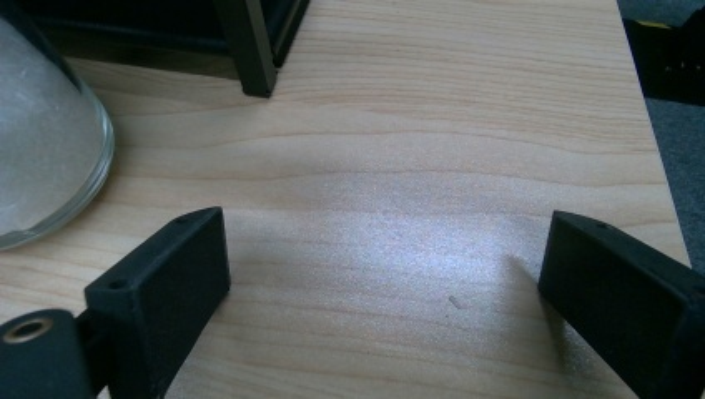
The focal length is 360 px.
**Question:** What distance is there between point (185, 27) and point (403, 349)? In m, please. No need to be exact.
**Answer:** 0.08 m

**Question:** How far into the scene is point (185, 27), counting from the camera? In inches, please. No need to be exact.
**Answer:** 3 in

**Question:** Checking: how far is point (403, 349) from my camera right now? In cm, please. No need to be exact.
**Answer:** 6 cm

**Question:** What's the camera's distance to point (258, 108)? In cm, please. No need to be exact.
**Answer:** 9 cm

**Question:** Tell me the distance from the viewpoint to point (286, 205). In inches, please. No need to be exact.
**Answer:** 3 in

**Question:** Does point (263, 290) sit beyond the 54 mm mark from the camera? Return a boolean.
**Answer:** true

